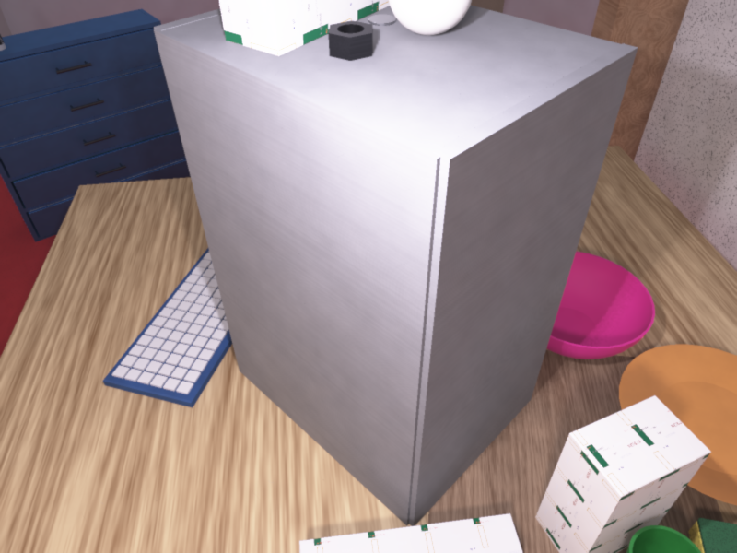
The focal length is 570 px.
* **estimated depth of the box seen at (618, 478) (cm):** 47.3
* **front-most of the nut seen at (350, 42), the keyboard seen at (178, 342):** nut
* **the coin seen at (381, 19) camera distance (cm):** 48.0
* **closest between the spot at pixel (345, 396) and the spot at pixel (203, 300):** spot at pixel (345, 396)
* **depth of the spot at pixel (22, 384) (cm):** 75.6
* **the spot at pixel (419, 58) z-depth (cm):** 42.0
* **the spot at pixel (679, 179) z-depth (cm):** 111.8
* **direct distance the keyboard seen at (178, 342)–the coin seen at (381, 19) (cm):** 51.9
